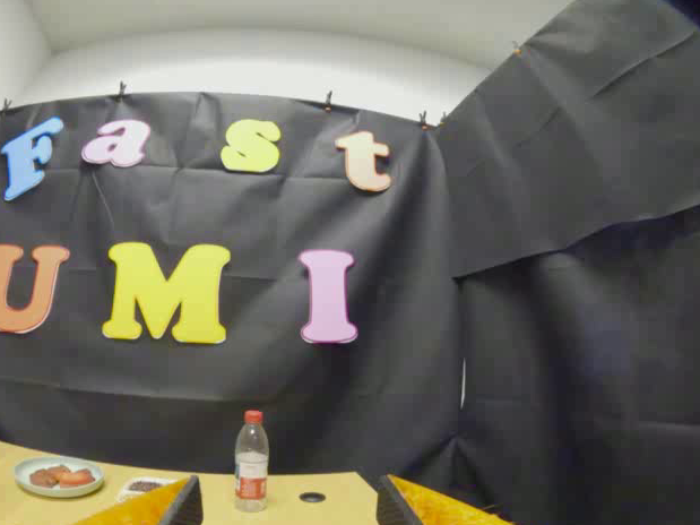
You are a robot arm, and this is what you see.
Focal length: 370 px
[INFO] depth to the spot at [275, 297]: 1024 millimetres.
[INFO] pale plate pixel: [59, 476]
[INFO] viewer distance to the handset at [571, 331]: Can't see any handset.
